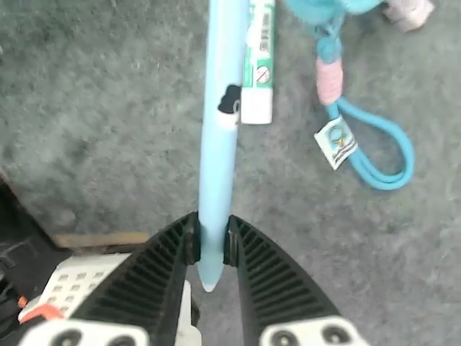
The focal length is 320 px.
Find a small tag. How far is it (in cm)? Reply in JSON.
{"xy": [336, 140], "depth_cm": 22.7}
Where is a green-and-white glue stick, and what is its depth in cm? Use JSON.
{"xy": [259, 60], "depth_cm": 20.0}
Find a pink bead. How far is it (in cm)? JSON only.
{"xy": [328, 78], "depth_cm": 20.5}
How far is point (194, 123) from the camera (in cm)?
21.2
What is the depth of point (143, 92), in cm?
20.4
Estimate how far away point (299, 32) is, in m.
0.211
